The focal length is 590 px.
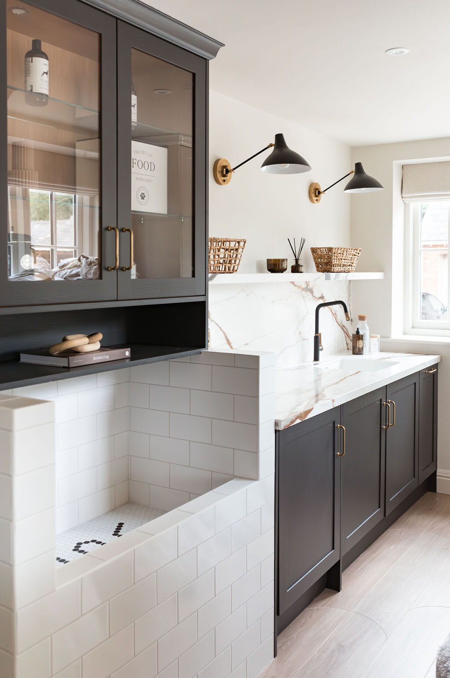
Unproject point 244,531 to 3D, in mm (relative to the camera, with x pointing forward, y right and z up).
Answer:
(1983, 65, -643)

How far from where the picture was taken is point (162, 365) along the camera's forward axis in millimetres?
2207

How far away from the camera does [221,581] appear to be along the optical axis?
1.87 metres

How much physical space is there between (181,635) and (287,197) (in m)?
2.45

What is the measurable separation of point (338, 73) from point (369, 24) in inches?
19.2

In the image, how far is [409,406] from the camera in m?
3.47

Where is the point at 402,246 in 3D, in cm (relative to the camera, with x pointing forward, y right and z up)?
(426, 128, 67)

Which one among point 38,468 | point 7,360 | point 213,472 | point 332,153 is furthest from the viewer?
point 332,153

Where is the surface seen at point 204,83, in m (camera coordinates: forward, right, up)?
(1.97, -0.07, 0.85)

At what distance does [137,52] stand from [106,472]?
1.38 metres

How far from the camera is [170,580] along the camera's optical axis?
1651 mm

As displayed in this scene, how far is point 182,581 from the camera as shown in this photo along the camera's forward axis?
5.58 feet

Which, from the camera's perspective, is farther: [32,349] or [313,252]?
[313,252]

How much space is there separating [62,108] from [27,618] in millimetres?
1186

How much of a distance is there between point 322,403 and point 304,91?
151cm

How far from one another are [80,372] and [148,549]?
1.64ft

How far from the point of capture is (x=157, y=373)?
222 centimetres

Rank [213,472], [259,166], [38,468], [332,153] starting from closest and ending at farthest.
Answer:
[38,468] → [213,472] → [259,166] → [332,153]

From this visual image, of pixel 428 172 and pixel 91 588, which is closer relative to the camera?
pixel 91 588

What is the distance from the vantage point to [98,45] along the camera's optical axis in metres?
1.55

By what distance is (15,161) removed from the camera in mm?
1354

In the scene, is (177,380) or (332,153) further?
(332,153)

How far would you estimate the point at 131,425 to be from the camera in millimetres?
2279
